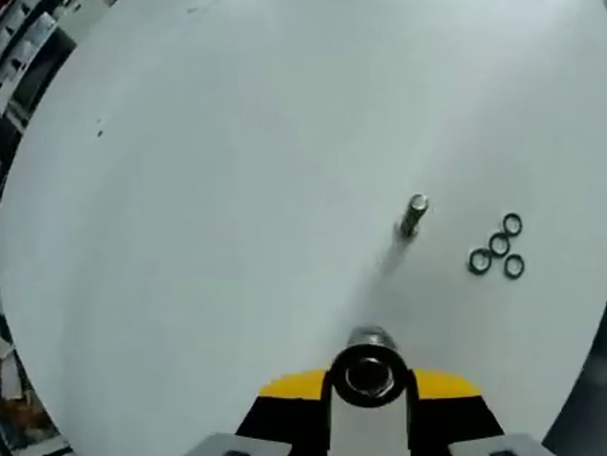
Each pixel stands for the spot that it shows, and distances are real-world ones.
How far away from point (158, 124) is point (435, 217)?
0.289m

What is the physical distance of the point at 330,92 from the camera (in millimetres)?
225

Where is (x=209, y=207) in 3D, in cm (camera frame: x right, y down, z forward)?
(-7.9, -1.7, 22.8)

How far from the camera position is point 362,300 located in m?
0.185

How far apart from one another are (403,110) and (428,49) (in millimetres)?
86

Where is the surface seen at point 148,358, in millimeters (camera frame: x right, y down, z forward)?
(-152, 115, 219)

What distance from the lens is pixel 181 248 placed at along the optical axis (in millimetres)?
228

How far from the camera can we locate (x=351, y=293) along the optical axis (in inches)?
7.38

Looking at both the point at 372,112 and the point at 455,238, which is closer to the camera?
the point at 455,238

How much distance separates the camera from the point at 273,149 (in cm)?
22.5

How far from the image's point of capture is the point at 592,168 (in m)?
0.154

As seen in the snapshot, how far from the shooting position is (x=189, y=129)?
254mm

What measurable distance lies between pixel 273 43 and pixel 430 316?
11.63 inches

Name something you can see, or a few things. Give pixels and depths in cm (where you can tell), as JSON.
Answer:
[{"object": "dark ring washer", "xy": [369, 378]}, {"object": "round white table", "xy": [292, 119], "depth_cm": 22.7}, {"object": "thinner upright bolt", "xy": [412, 214], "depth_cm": 14.0}, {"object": "wide threaded stud", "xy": [372, 342]}]

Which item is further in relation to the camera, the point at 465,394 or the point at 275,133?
the point at 275,133

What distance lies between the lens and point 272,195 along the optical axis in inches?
8.51

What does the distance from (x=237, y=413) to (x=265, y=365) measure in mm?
54
